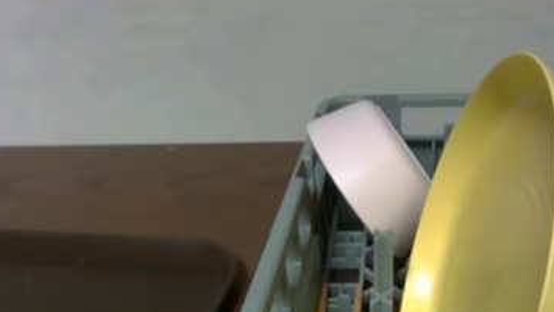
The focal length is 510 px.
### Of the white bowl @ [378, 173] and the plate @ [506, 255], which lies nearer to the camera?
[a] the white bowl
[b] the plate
[b] the plate

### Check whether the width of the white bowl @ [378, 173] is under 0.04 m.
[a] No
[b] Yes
[a] No

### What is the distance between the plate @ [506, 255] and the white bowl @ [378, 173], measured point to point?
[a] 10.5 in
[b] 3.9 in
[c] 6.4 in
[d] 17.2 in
[b] 3.9 in

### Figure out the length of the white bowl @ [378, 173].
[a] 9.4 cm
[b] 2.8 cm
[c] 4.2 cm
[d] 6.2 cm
[a] 9.4 cm

